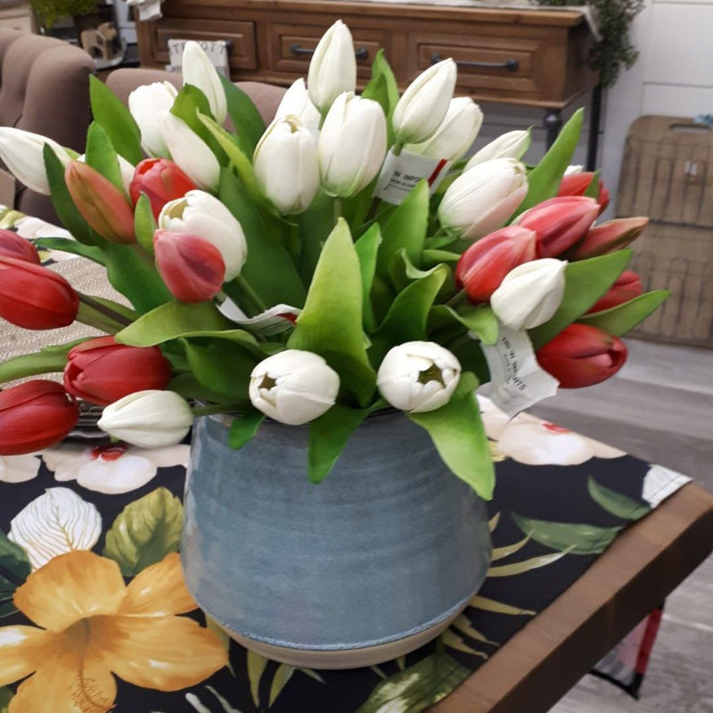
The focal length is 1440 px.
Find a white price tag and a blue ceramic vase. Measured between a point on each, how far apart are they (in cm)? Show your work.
White price tag: pixel (515, 373), depth ~ 78.0 cm
Blue ceramic vase: pixel (331, 543), depth ~ 84.3 cm
Offset across the image ~ 14.2 cm
Depth offset = 84.3 - 78.0 = 6.3 cm
Total distance = sqrt(offset across the image**2 + depth offset**2) = sqrt(14.2**2 + 6.3**2) = 15.5 cm
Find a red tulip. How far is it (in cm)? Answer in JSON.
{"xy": [113, 370], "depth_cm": 77.0}
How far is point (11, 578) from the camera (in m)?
1.042
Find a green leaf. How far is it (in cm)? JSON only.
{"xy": [337, 316], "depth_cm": 76.2}
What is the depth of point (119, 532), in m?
1.092
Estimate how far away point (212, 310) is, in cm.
79.5
